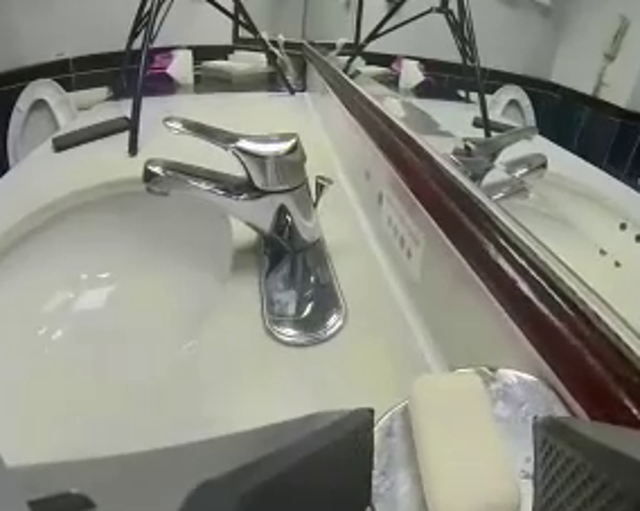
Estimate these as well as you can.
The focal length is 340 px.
Which has more distance from the camera: the surface at [598, 435] or the surface at [260, 377]?
the surface at [260, 377]
Which lies at a shorter distance from the camera: the surface at [185, 408] or the surface at [325, 151]?
the surface at [185, 408]
Find the real distance, not the image one, between the surface at [325, 151] and the surface at [598, 435].
about 57.3 cm
How far does the camera sit from the surface at [348, 136]?
about 45.9 cm
Which one's nearer, the surface at [224, 169] or the surface at [501, 500]?
the surface at [501, 500]
